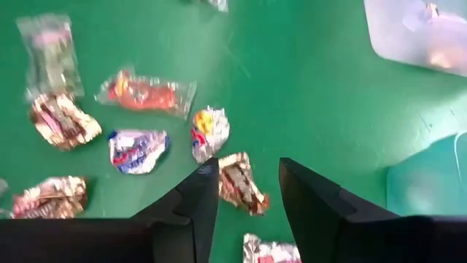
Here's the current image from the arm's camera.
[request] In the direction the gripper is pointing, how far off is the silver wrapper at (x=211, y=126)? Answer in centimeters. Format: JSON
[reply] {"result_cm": 7.8}
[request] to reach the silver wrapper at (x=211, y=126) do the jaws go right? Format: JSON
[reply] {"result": false}
